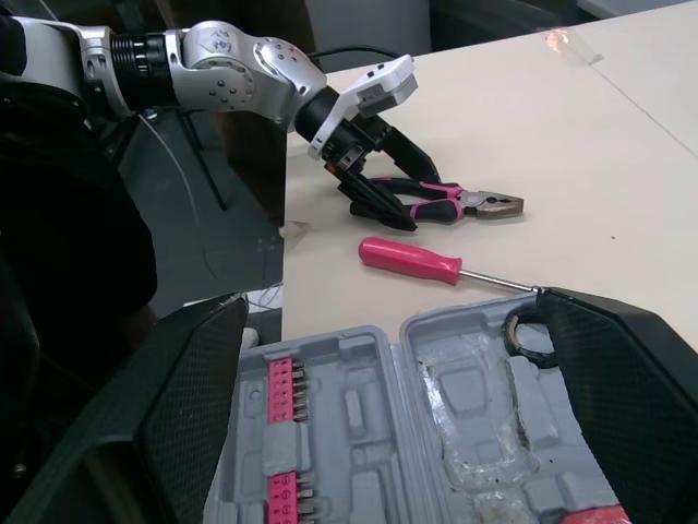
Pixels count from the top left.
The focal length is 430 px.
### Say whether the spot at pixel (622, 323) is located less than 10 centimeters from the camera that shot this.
yes

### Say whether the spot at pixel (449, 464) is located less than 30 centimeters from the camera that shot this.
yes

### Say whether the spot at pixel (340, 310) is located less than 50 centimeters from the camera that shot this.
yes

